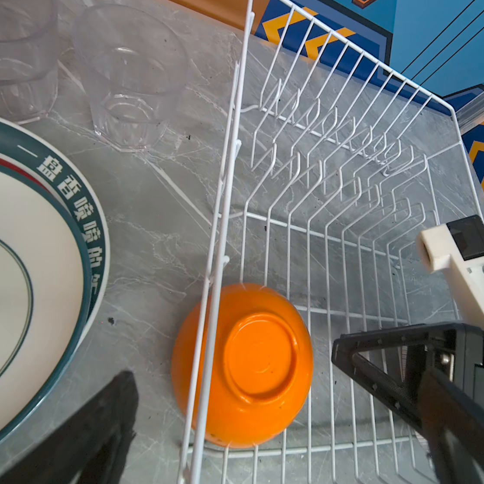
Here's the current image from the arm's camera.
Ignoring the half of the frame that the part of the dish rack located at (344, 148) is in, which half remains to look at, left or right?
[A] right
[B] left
[B]
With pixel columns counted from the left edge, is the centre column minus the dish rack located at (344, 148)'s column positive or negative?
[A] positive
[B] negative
[B]
